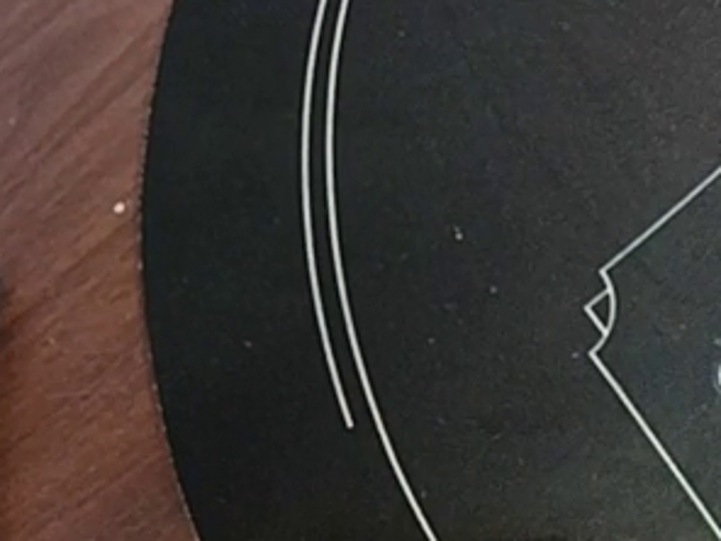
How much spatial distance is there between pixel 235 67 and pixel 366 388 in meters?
0.095

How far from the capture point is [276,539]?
0.194m

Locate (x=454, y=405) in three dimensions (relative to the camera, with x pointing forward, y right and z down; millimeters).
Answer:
(194, 23, 32)

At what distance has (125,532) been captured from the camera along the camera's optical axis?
20.2 cm

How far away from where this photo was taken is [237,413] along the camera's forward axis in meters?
0.202

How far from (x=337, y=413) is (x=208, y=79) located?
0.321ft

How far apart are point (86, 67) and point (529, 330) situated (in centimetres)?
14.9

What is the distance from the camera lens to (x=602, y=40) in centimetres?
20.6

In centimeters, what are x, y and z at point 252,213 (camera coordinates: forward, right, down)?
(21.2, -2.8, -1.5)

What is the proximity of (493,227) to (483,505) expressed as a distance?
2.63 inches

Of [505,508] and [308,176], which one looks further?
[308,176]

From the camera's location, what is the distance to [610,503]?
18.4 centimetres

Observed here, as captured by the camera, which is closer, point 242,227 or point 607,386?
point 607,386

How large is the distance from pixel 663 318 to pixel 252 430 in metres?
0.104

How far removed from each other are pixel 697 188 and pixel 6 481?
199mm

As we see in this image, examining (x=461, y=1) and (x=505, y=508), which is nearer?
(x=505, y=508)

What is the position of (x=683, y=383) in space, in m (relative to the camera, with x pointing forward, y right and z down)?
(0.187, 0.078, 0.028)

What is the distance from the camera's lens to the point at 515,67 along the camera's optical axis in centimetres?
20.8

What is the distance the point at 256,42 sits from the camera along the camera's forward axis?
221 millimetres

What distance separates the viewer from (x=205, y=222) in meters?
0.213

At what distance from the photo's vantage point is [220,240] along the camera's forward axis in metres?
0.212
